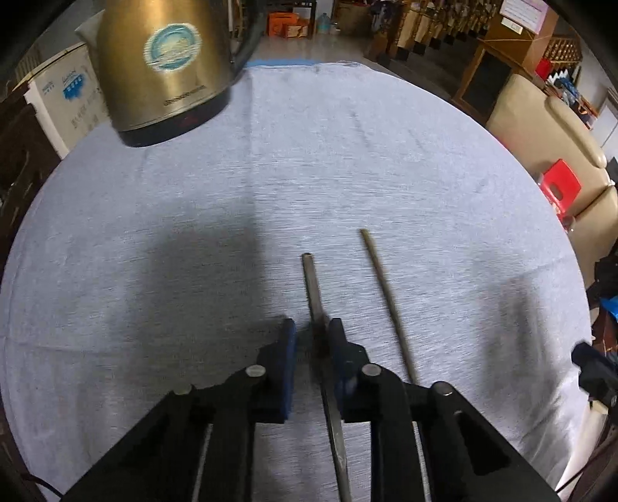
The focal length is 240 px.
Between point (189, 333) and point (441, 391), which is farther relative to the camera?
point (189, 333)

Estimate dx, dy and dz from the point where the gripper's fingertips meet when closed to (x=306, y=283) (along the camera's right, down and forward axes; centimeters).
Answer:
(-0.1, -2.3, 1.3)

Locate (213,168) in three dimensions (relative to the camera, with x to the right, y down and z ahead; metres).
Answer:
(-0.080, -0.080, 0.177)

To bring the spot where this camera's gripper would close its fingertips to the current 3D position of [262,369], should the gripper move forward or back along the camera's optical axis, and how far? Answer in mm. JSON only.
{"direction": "back", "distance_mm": 50}

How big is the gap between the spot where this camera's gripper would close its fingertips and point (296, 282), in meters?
0.03

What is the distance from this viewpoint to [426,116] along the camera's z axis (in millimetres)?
260

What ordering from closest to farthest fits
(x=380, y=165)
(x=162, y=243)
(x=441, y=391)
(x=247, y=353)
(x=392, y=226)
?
(x=441, y=391) < (x=247, y=353) < (x=162, y=243) < (x=392, y=226) < (x=380, y=165)

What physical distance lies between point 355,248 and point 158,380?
0.15m

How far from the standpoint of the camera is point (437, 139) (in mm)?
234

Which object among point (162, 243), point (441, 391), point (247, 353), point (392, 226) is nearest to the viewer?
point (441, 391)

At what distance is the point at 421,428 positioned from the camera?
0.211 ft

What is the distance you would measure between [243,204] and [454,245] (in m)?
0.17

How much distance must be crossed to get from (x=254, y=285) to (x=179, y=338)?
2.27 inches

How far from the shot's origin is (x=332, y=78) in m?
0.28

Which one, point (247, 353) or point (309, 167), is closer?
point (247, 353)

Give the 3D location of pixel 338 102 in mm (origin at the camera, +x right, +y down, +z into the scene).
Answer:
(37, -199, 241)

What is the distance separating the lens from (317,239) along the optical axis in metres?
0.16

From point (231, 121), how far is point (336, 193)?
14.5cm

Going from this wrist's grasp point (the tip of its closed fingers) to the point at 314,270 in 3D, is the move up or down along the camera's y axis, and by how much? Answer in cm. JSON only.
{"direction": "up", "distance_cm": 3.1}

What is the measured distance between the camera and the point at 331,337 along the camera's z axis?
10.9cm

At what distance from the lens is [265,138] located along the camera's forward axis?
0.647ft

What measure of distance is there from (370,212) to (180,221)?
141 millimetres

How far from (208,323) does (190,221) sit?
0.250ft

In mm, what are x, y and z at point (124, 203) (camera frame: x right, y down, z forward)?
(-162, -54, 157)

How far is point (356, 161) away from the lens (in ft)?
0.64

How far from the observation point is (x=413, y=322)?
0.14 metres

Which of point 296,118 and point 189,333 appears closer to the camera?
point 189,333
